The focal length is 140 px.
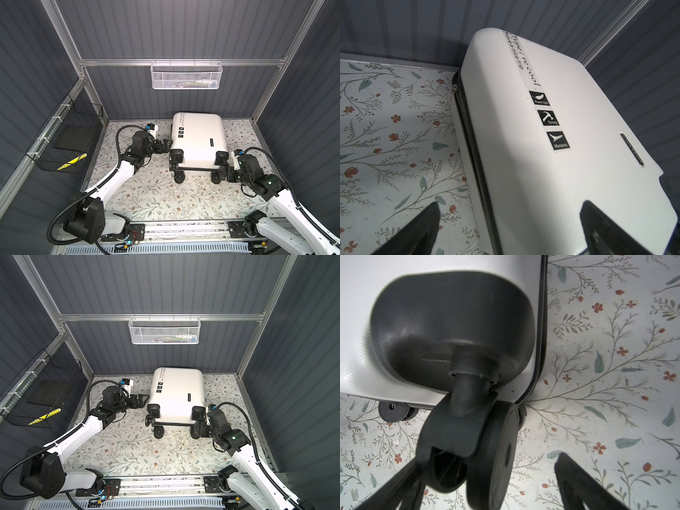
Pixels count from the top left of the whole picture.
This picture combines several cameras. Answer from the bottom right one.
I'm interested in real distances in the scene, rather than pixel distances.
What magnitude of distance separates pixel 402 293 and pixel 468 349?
3.8 centimetres

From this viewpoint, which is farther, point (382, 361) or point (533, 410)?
point (533, 410)

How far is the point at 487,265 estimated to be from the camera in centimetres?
5.8

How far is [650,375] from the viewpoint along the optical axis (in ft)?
0.76

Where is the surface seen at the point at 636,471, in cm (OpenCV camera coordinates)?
(16.5, 11.0, 21.4)

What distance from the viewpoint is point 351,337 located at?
0.215 ft

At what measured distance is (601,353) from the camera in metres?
0.25

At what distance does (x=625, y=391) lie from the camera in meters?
0.23

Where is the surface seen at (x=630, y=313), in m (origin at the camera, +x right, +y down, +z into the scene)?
(0.188, -0.102, 0.250)

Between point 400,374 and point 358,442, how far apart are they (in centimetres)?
37.9

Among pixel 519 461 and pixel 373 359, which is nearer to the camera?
pixel 373 359

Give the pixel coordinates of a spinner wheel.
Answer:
[494, 453]

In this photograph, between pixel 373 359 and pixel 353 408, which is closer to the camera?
pixel 373 359

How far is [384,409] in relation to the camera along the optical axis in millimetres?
235

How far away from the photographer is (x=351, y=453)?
28.8 cm

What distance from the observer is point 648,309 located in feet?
0.81

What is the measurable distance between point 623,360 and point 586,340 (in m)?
0.06

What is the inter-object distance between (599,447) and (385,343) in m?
0.27
